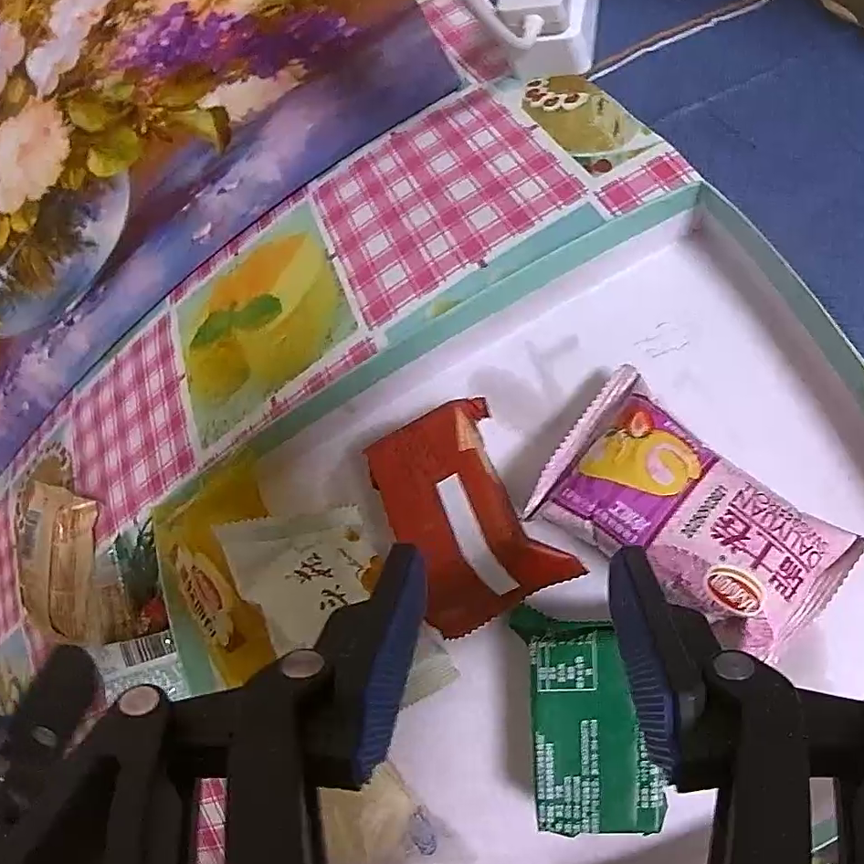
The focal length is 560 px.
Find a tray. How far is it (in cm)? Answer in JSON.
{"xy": [676, 289], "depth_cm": 22.0}
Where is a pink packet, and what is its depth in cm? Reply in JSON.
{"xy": [732, 552], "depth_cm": 14.6}
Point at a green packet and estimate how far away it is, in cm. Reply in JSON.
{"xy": [595, 779], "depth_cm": 14.6}
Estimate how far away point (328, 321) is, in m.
0.268
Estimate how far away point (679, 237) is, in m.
0.224
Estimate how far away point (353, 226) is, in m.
0.286
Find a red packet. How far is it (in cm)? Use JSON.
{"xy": [433, 474], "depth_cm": 19.3}
